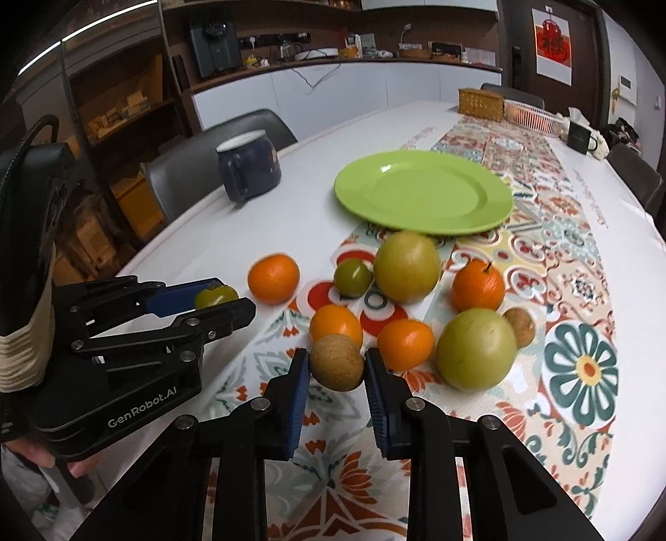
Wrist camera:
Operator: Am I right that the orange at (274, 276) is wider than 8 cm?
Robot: No.
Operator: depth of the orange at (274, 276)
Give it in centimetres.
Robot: 18.5
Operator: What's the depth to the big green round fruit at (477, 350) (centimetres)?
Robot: 11.6
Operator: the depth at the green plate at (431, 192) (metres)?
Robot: 0.285
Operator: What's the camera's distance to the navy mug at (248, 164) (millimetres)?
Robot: 309
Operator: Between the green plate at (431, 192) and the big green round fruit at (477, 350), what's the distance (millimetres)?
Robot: 229
